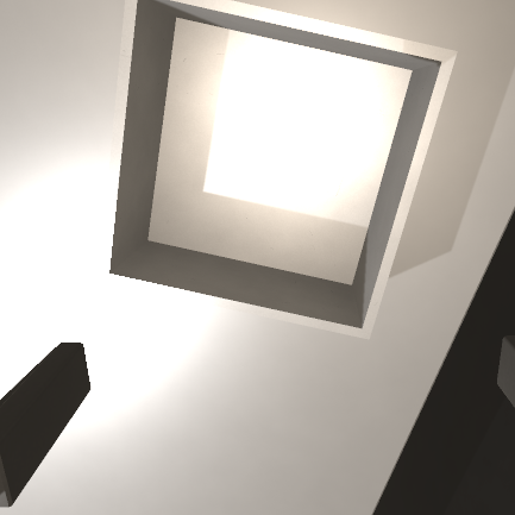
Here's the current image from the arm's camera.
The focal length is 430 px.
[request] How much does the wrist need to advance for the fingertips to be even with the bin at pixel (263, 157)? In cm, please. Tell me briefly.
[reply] That'd be 16.5 centimeters.
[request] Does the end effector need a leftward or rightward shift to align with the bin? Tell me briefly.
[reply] I'd say left.
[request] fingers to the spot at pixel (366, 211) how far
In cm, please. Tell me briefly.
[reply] 16.9 centimeters, roughly.
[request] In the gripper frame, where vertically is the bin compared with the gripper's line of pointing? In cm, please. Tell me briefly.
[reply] I'd say 3.4 centimeters up.
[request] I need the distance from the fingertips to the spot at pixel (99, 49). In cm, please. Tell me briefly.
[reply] Close to 22.7 centimeters.
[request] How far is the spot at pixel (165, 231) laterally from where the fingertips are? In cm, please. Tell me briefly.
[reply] Maybe 8.0 centimeters left.
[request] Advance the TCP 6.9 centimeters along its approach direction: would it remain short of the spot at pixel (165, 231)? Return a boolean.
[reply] true
